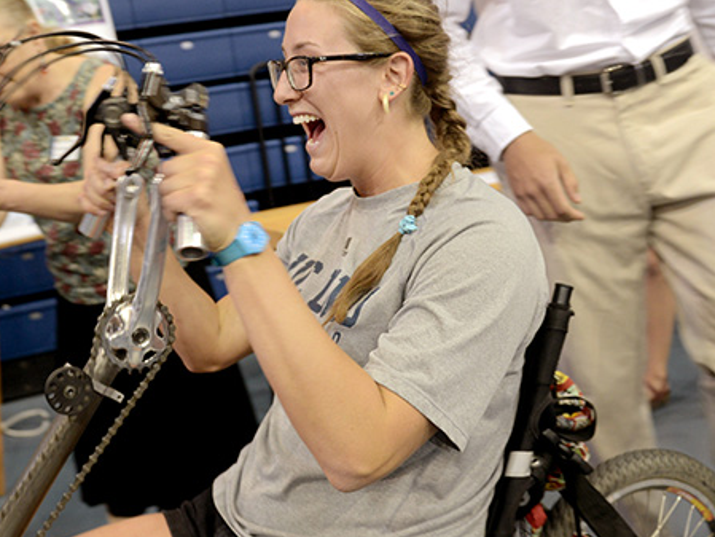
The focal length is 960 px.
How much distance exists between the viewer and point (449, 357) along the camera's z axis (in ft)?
3.41

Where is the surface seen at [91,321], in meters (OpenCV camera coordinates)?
(-0.58, 0.11, 2.03)

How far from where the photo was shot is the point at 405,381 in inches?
40.3

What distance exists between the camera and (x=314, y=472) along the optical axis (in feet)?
3.84

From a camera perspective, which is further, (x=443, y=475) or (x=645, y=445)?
(x=645, y=445)

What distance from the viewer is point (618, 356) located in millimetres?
1912

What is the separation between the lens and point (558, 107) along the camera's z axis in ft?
6.05

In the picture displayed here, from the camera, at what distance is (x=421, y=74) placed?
1245 millimetres

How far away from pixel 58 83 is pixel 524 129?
3.17ft

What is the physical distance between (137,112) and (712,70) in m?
1.34

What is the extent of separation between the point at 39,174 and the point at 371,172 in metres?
0.99

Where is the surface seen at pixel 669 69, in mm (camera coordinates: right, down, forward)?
(561, -362, 1825)

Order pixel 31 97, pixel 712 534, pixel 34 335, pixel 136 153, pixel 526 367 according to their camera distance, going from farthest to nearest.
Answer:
pixel 34 335, pixel 31 97, pixel 712 534, pixel 526 367, pixel 136 153

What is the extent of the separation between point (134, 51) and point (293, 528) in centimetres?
60

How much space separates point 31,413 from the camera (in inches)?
149

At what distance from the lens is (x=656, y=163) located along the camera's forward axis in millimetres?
1798

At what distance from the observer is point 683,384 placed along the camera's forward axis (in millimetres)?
3605

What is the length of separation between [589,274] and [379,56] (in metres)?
0.84

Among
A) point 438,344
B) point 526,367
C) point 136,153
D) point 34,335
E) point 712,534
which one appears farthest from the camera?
point 34,335

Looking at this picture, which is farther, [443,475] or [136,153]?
[443,475]

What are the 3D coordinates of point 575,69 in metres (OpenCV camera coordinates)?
(0.40, -0.36, 1.82)

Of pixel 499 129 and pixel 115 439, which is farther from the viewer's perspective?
pixel 115 439

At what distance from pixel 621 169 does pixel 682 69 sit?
0.22 m
